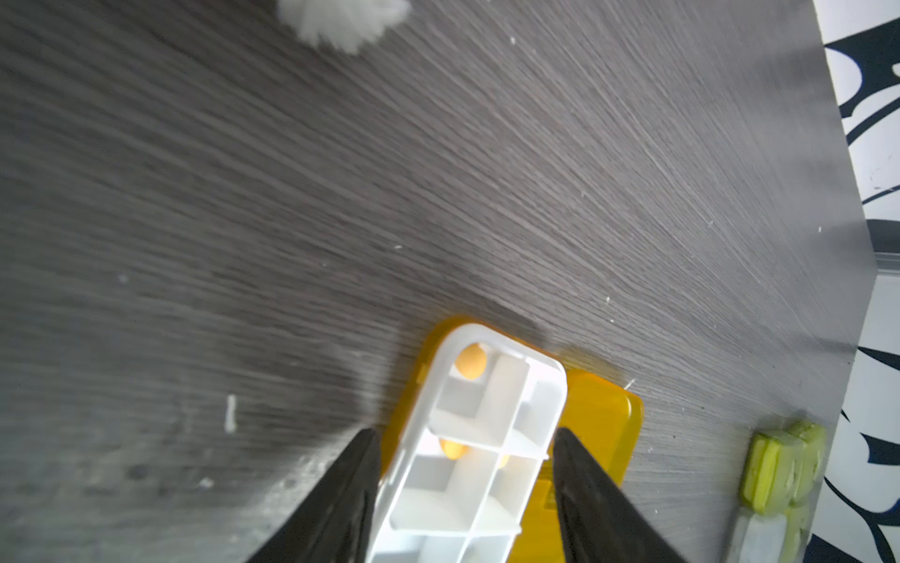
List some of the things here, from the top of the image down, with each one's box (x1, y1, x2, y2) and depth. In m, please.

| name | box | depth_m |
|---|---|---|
| white yellow pill organizer | [367, 323, 567, 563] | 0.095 |
| yellow green plastic container | [740, 431, 805, 516] | 0.295 |

